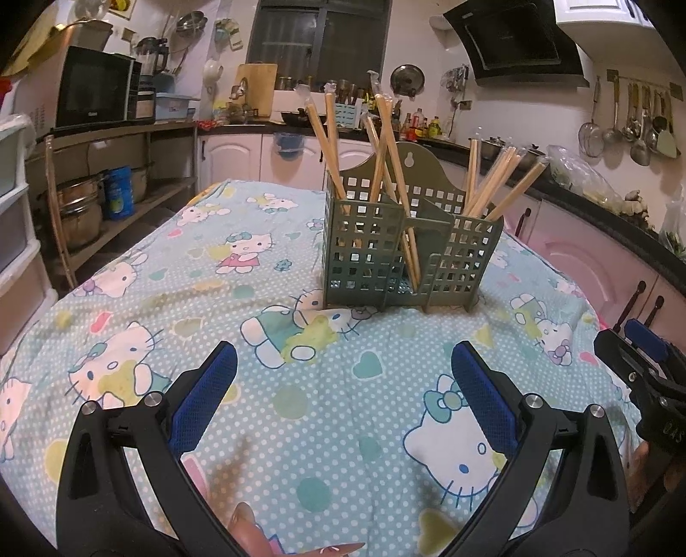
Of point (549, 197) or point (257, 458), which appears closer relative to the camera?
point (257, 458)

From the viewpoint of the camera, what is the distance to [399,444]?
139 millimetres

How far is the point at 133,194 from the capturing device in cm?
82.2

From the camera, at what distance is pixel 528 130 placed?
3.300ft

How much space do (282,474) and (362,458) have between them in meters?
0.05

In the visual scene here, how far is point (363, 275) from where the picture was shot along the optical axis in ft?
0.81

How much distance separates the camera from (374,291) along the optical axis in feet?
0.84

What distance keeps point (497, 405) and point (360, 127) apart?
2186mm

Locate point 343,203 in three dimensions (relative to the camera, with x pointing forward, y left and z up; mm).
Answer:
(207, -1, 56)

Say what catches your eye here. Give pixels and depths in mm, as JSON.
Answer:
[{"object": "bench cloth", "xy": [240, 300], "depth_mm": 238}]

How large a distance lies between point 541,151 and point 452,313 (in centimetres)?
129.9

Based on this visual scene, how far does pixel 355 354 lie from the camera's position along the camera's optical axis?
0.20 m

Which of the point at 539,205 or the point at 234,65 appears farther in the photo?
the point at 234,65

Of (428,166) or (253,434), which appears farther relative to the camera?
(428,166)

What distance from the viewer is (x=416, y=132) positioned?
1.66m

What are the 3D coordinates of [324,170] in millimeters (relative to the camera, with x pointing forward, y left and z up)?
(1558, 114, 641)

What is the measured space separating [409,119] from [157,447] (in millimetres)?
2198

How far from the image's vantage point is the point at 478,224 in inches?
9.03
